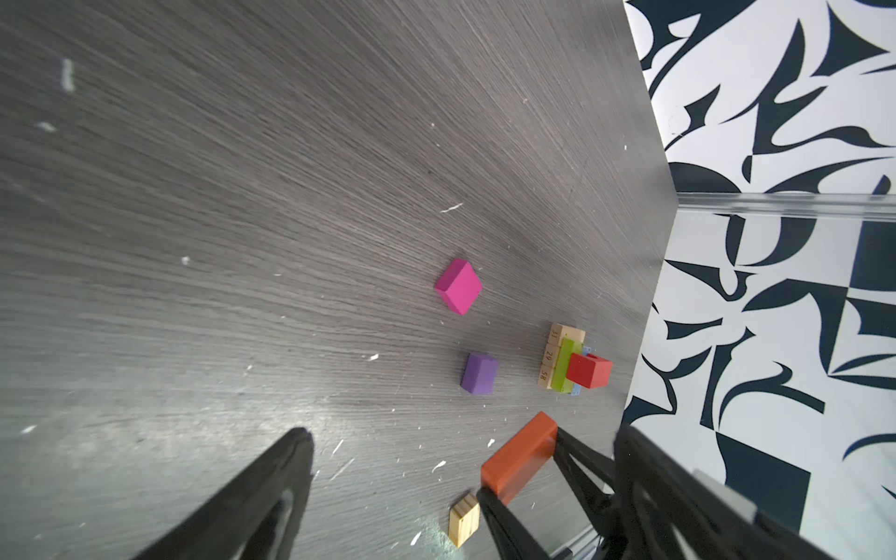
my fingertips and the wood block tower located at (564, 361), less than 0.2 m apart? No
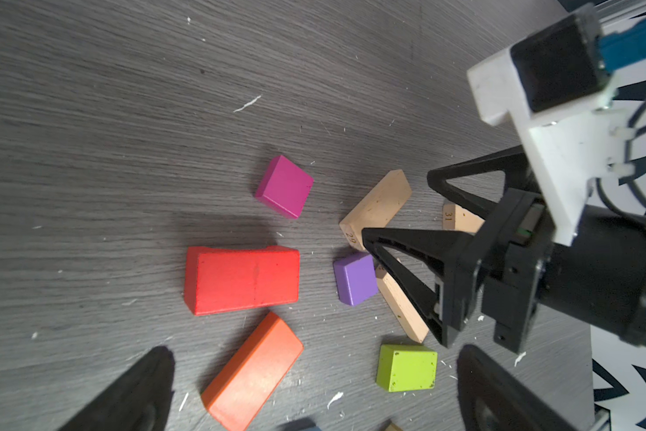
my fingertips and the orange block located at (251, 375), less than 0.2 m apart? Yes
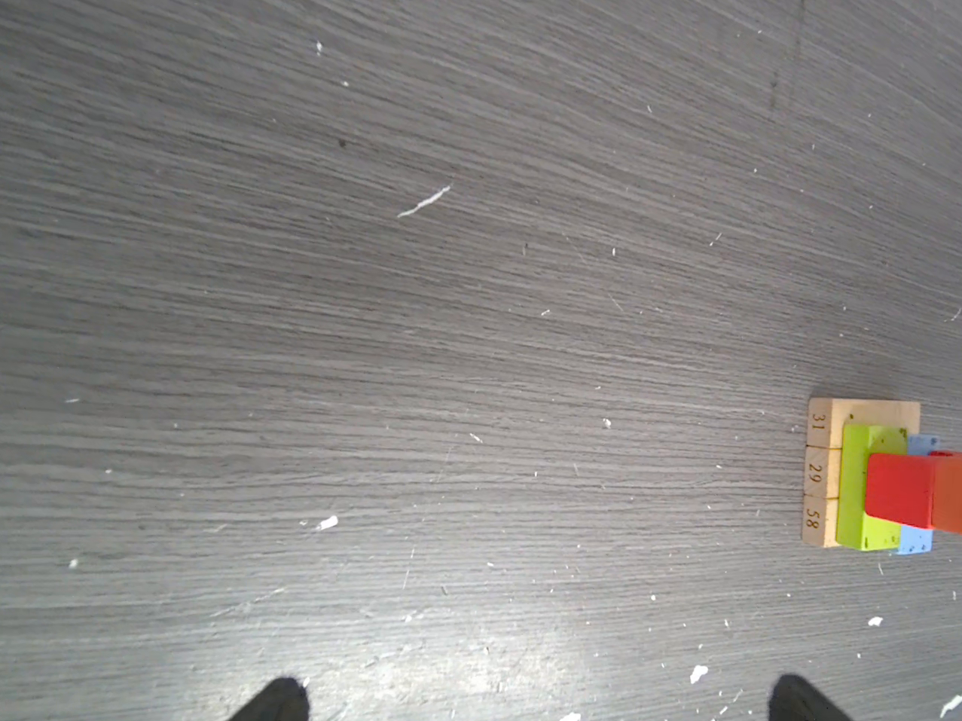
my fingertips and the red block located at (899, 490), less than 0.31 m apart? Yes
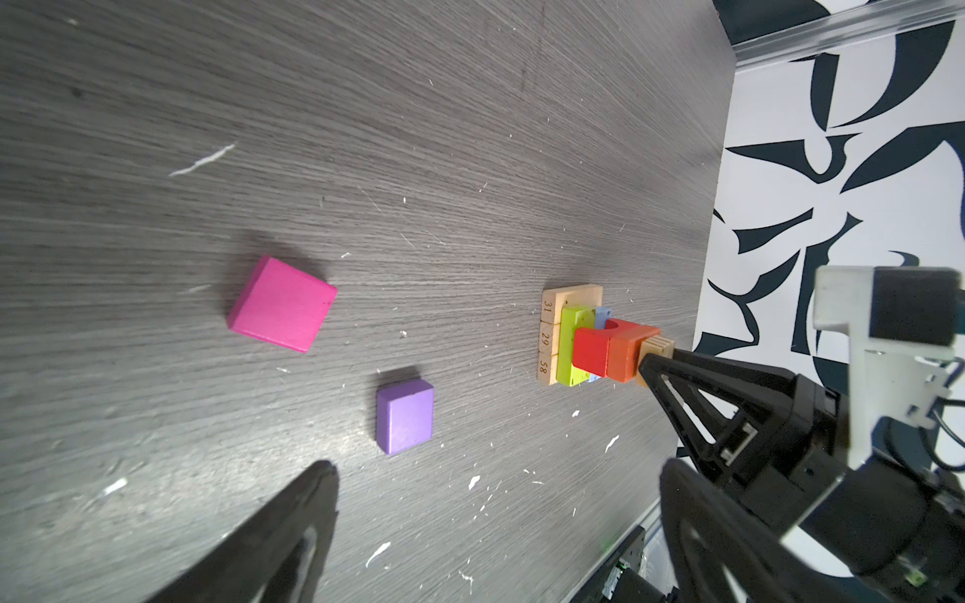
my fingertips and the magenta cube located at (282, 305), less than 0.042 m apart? No
